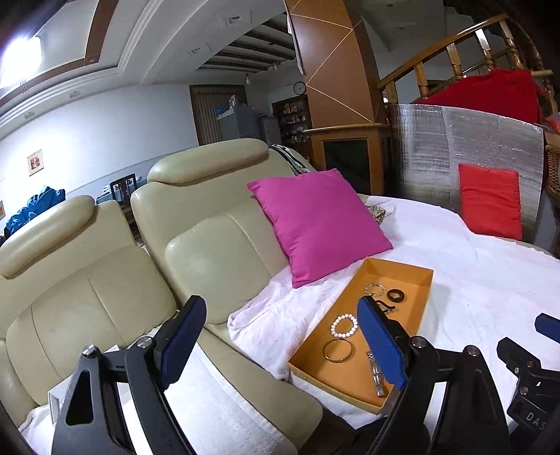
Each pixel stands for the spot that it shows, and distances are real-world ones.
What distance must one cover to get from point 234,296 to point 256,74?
585.3cm

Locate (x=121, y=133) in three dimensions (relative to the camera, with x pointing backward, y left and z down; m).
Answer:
(-2.815, 2.942, -1.959)

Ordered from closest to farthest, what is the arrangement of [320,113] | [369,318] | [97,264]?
1. [369,318]
2. [97,264]
3. [320,113]

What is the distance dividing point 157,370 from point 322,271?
57.3 centimetres

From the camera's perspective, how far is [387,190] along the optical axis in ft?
3.86

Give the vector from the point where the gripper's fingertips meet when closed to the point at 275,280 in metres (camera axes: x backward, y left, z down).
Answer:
(-0.496, 0.010, 0.088)

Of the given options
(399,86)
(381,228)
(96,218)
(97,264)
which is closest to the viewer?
(97,264)

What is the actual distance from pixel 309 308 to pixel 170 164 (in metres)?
0.62

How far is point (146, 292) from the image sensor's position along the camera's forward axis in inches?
21.58

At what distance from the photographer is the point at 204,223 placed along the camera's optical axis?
0.63m

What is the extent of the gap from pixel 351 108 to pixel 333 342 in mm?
1081

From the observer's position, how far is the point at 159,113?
3296mm

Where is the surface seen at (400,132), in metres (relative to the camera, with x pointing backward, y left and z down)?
(-0.985, -0.697, -0.612)

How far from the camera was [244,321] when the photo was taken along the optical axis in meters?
0.53

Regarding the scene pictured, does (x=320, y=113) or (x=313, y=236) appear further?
(x=320, y=113)

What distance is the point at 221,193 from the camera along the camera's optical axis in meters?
0.72

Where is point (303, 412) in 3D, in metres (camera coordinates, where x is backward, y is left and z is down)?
(-0.307, -0.047, 0.330)

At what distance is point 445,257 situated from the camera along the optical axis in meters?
0.56

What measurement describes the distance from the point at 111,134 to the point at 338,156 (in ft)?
13.16

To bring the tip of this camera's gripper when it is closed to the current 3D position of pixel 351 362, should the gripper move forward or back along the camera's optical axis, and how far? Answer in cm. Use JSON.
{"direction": "forward", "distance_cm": 22.5}

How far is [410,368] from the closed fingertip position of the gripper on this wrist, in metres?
0.09

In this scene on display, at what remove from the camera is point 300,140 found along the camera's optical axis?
470.6cm

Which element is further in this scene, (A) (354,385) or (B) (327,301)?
(B) (327,301)

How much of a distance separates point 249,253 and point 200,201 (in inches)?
9.60

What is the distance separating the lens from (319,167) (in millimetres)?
1226

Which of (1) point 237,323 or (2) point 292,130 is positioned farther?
(2) point 292,130

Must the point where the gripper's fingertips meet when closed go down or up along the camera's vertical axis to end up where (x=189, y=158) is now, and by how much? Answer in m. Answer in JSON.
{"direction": "up", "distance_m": 0.306}
